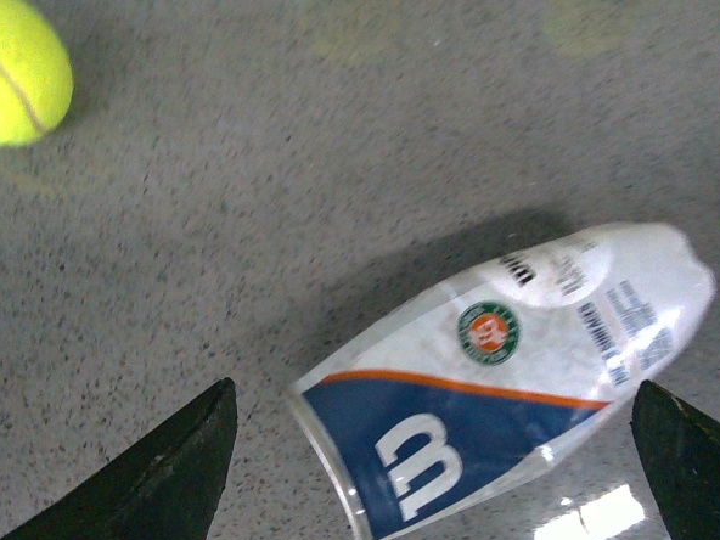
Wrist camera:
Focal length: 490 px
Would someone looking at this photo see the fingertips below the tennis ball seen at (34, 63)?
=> Yes.
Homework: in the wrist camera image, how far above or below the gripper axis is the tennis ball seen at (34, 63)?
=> Up 0.054 m.
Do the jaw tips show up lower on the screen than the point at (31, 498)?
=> No.
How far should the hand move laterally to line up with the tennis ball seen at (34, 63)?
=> Left 0.158 m.
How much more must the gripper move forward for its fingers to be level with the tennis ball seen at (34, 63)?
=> 0.151 m.
